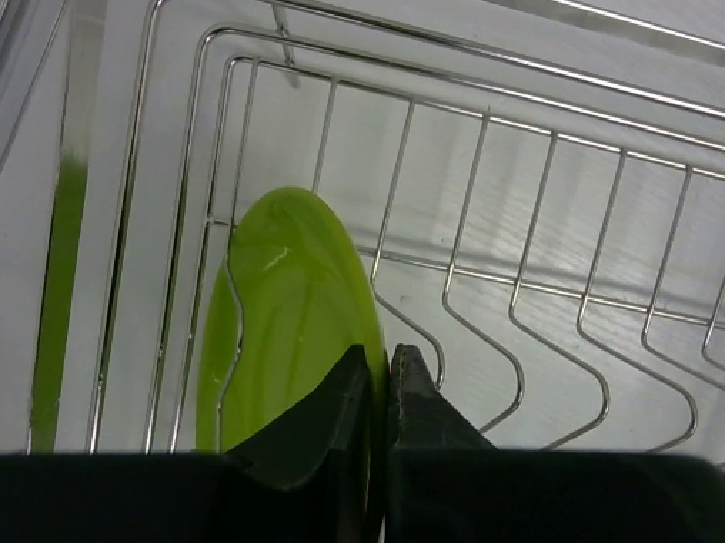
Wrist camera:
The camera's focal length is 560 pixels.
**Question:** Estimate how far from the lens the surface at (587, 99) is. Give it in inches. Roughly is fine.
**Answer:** 9 inches

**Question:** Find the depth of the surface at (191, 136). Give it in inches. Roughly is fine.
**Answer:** 9 inches

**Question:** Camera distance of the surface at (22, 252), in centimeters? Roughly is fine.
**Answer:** 25 centimeters

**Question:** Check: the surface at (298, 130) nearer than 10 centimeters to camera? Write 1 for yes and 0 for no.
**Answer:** 0

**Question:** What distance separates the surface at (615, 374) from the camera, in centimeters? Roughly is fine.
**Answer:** 26 centimeters

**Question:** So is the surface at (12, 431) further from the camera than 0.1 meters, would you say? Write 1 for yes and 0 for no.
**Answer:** 1

